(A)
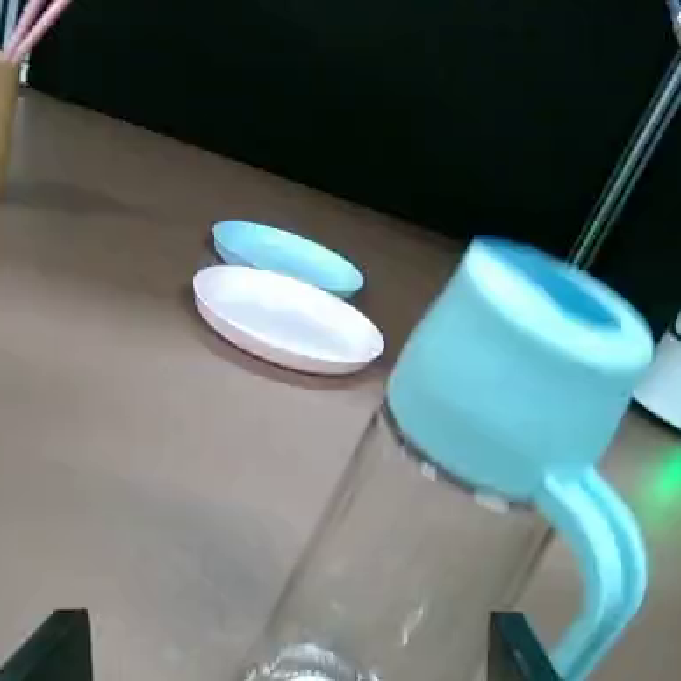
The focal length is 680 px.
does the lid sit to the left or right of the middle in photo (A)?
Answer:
right
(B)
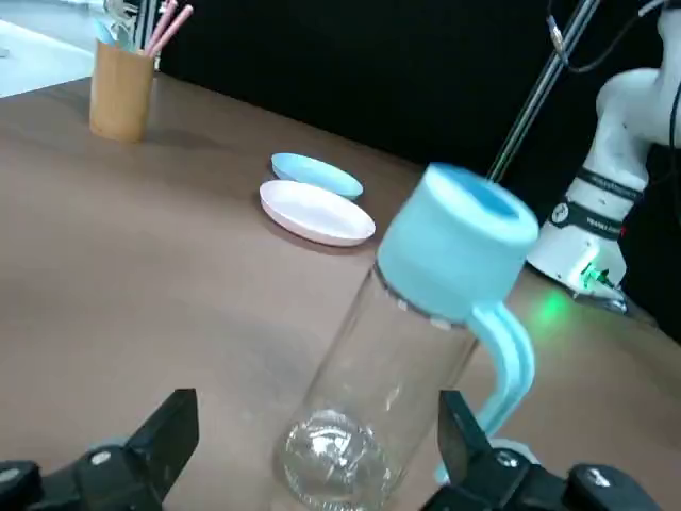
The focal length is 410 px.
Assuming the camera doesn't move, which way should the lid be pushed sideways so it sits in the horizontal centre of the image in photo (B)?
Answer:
left
